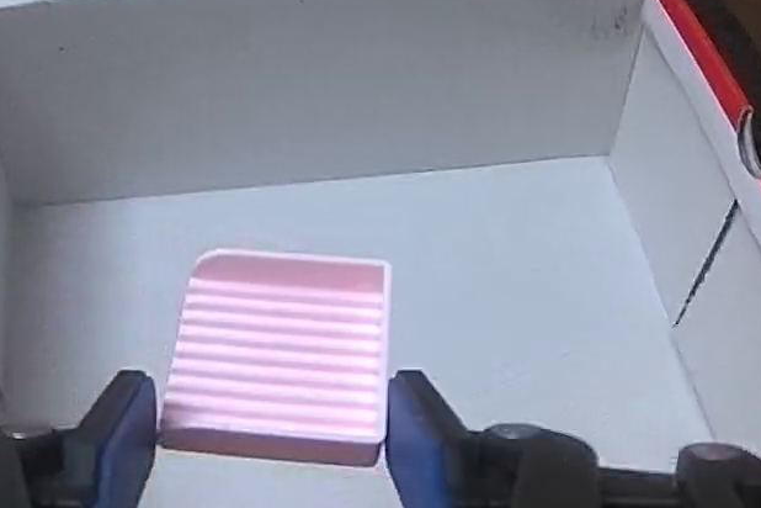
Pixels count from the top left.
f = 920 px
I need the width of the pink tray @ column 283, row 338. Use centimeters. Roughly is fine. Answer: 4 cm
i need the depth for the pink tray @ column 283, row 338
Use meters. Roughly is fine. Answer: 0.16 m
